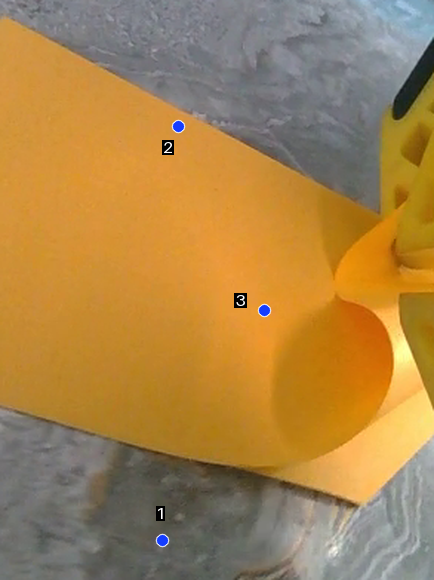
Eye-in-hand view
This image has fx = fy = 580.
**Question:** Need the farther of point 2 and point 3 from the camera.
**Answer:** Point 2

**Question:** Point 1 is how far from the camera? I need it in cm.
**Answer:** 8.5cm

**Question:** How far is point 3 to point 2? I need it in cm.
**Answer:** 6.1cm

